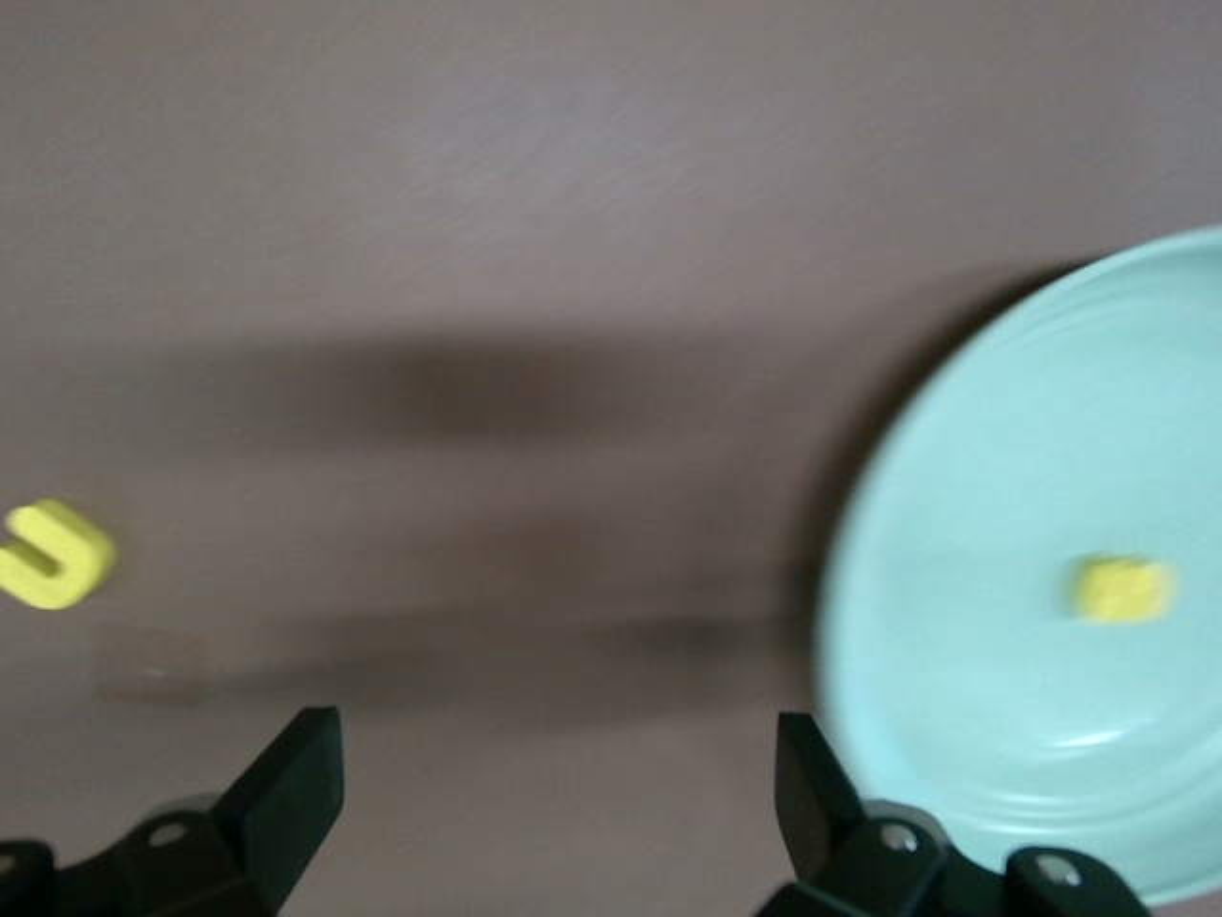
> What is the depth value of the yellow letter in inches? Round it. Reply in plain English.
The distance between the lens and the yellow letter is 8 inches.
> How far away does the green plate sit from the point where this was shot in inches? Round it. Reply in plain English.
The z-distance from the camera to the green plate is 9 inches.
> is the yellow letter thinner than 1.2 inches across
(Y/N)
Y
